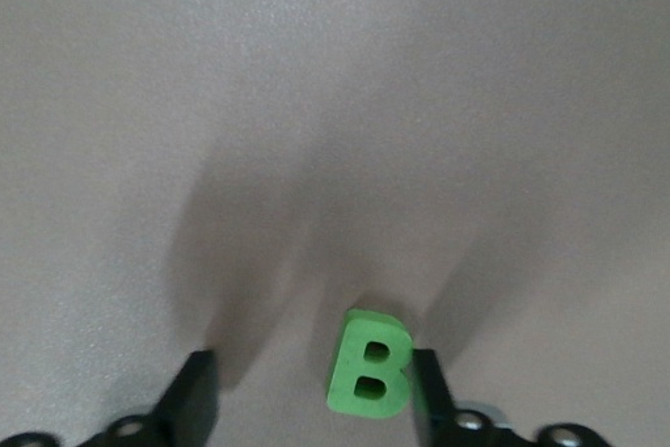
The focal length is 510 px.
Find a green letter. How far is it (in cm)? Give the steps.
Location: (367, 382)
Endpoints: (364, 415), (384, 315)
Span in the image = sqrt((384 - 364)**2 + (415 - 315)**2) = 102 px
True span ~ 3.1 cm
Distance = focal length * true span / span in the image = 510 * 3.1 / 102 = 15.5 cm
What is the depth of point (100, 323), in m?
0.155
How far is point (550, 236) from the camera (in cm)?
16.0
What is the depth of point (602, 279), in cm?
16.3
